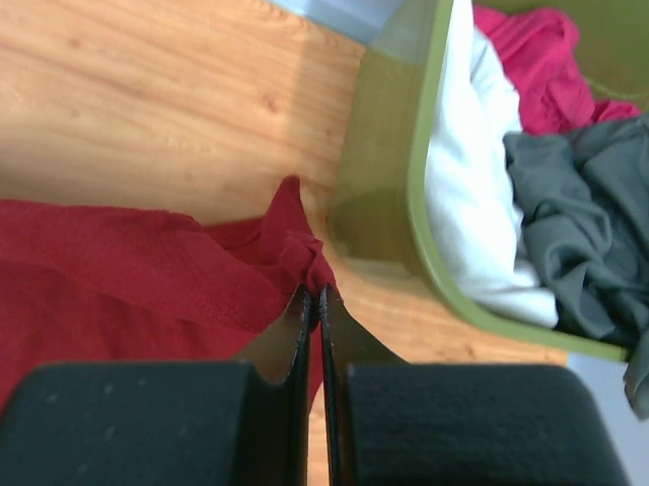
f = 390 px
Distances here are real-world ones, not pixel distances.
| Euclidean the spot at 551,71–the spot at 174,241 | 31 centimetres |
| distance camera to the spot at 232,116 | 32 centimetres |
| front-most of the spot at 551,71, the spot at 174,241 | the spot at 174,241 |
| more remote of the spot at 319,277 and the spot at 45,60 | the spot at 45,60 |
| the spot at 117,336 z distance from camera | 26 centimetres |
